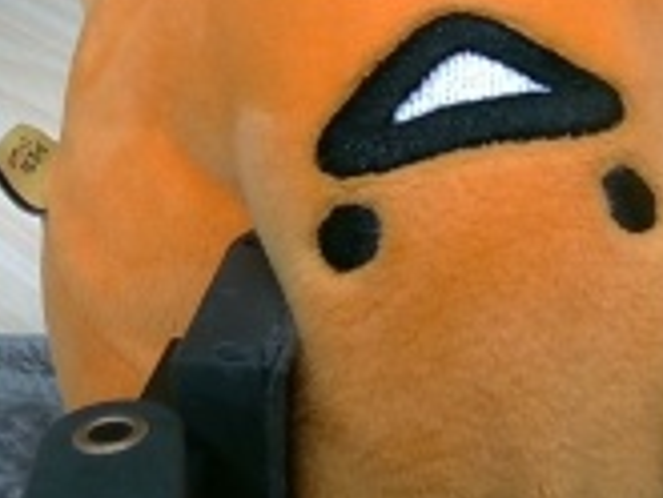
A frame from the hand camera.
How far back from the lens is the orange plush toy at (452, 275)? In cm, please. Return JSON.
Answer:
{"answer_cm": 7.2}
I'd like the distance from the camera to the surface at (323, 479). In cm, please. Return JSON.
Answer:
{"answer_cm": 7.6}
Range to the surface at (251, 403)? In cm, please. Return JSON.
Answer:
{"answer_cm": 7.2}
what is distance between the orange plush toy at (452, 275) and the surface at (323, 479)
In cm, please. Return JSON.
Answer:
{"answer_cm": 2.1}
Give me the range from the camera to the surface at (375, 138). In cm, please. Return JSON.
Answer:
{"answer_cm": 7.4}
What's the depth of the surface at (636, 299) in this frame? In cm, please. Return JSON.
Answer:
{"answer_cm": 7.3}
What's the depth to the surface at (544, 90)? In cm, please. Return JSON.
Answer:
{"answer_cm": 7.3}
